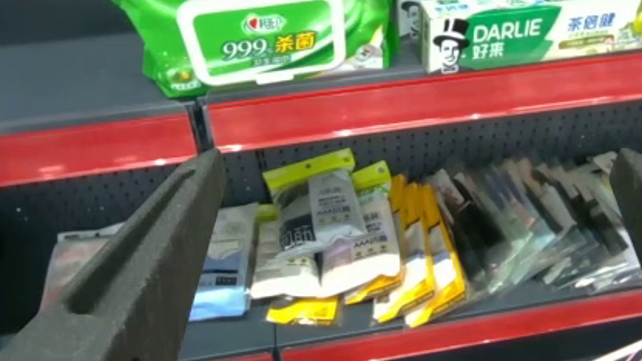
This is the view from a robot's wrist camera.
hey which is further back, the spot at pixel x=195, y=64 or the spot at pixel x=406, y=205
=> The spot at pixel x=406, y=205, it's more distant.
Please report the distance between the lens and the spot at pixel x=81, y=155. Give it in mm.
=> 441 mm or so.
Can you tell me whether the spot at pixel x=195, y=128 or the spot at pixel x=446, y=241 is closer to the camera?
=> Going with the spot at pixel x=195, y=128.
How distant is the spot at pixel x=195, y=64 from the spot at pixel x=202, y=128 (mm)?
=> Around 60 mm.
